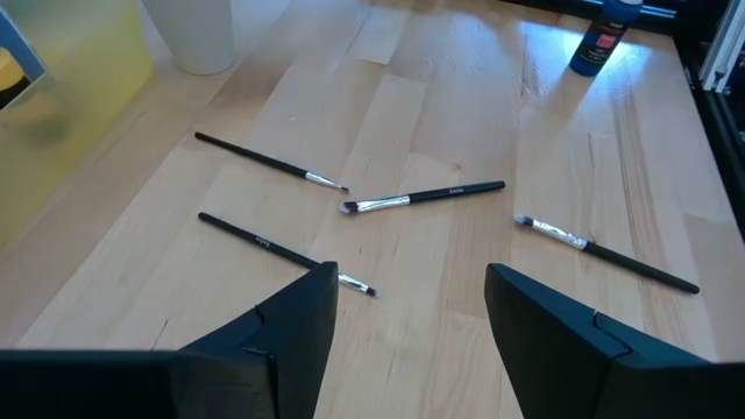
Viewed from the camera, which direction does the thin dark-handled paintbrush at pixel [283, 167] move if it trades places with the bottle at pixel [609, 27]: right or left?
Right
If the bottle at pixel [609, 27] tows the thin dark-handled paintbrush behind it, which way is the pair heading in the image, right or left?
Right
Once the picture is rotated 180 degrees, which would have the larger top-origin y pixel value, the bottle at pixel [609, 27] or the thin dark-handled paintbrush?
The bottle
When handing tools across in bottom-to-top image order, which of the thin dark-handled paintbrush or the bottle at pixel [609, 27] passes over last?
The bottle
